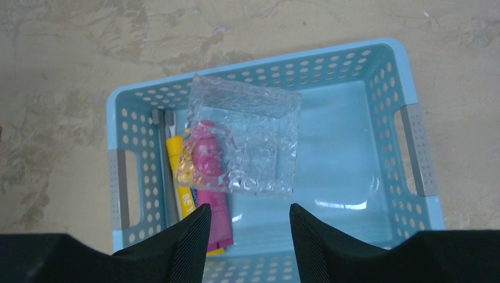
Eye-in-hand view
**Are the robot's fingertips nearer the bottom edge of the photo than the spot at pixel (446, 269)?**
no

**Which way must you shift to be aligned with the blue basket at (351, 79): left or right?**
right

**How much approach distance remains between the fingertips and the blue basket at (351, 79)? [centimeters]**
19.2

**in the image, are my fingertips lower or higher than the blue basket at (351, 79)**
lower

